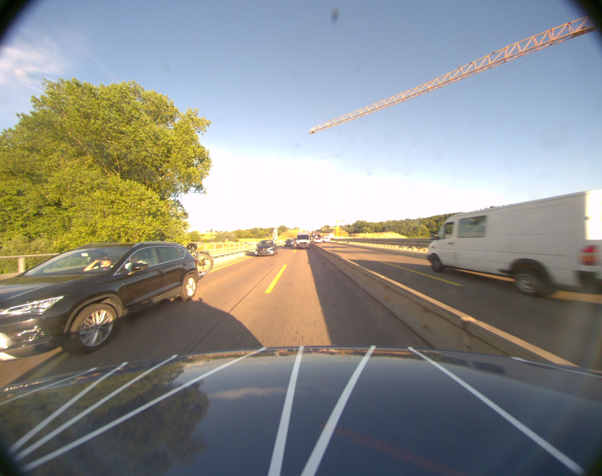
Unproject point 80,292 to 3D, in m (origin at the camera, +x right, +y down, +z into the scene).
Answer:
(-3.19, 0.75, 3.05)

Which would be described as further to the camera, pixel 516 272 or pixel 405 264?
pixel 405 264

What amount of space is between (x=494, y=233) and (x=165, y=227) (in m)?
28.5

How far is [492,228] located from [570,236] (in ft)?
5.76

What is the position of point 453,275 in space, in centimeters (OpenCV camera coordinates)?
(595, 138, 833)

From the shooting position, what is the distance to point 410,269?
9928 millimetres

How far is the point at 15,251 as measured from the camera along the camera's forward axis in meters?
30.7

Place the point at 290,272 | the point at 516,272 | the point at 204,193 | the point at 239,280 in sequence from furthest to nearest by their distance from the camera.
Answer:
the point at 204,193, the point at 290,272, the point at 239,280, the point at 516,272

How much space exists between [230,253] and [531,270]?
19094 millimetres

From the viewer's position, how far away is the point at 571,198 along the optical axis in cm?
421

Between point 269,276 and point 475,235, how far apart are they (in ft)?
25.1

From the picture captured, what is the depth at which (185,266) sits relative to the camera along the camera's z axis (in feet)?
18.9

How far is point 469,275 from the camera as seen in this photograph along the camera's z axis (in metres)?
6.74

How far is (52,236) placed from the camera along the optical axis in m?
34.6

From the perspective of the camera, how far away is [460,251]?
23.3 ft

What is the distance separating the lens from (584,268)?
396 centimetres

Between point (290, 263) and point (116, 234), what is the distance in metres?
20.2

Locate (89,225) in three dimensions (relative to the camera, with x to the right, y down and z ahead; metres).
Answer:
(-23.12, -1.67, 23.02)

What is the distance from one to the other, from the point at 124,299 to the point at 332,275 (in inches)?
275

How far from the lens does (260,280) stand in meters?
8.72

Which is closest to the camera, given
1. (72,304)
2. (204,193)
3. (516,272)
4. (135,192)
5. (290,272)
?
(72,304)

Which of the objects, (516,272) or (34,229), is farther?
(34,229)
